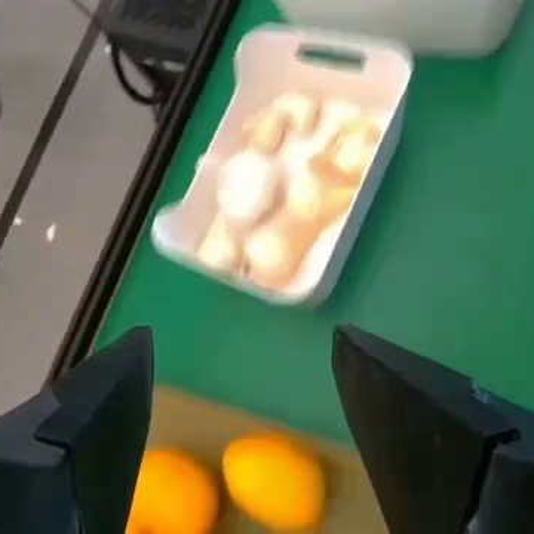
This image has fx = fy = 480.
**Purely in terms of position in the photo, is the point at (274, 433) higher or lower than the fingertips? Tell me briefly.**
In the photo, the point at (274, 433) appears lower than the fingertips.

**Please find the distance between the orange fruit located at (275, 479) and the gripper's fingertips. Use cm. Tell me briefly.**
The orange fruit located at (275, 479) lies roughly 25.1 cm from the fingertips.

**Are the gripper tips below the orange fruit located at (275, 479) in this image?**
No.

